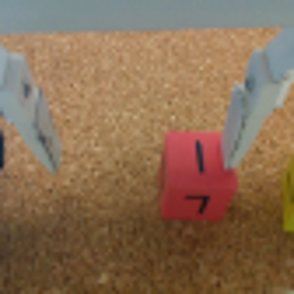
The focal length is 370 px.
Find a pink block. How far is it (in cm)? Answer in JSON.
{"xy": [194, 183], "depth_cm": 17.3}
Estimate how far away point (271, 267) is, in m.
0.19
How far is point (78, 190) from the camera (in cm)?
21.8
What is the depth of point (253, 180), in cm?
22.1
